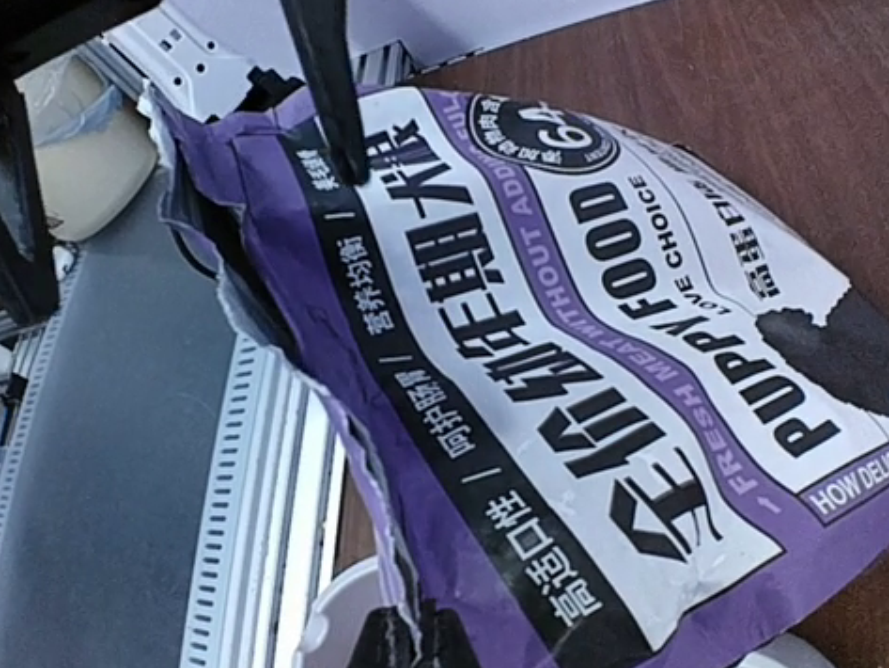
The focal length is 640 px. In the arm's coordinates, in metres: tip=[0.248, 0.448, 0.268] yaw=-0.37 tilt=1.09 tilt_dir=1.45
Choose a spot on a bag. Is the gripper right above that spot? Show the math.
Bag: at (639, 429)
Where the gripper would land: (632, 655)
Error right in the picture ≈ 0.036 m
Error up in the picture ≈ 0.049 m
Picture right, in the arm's axes = (cos(yaw), sin(yaw)) = (cos(-0.37), sin(-0.37)) = (0.932, -0.362)
Picture up, in the arm's axes = (-sin(yaw), cos(yaw)) = (0.362, 0.932)
Move = error right × picture right + error up × picture up = 0.036 × (0.932, -0.362) + 0.049 × (0.362, 0.932) = (0.051, 0.033) m
New position = tip + move = (0.248, 0.448) + (0.051, 0.033) = (0.299, 0.481) m
Length of the move = √(0.051² + 0.033²) = 0.061 m
Lined up (within 0.02 m)? 0.061 ≥ 0.02, so no
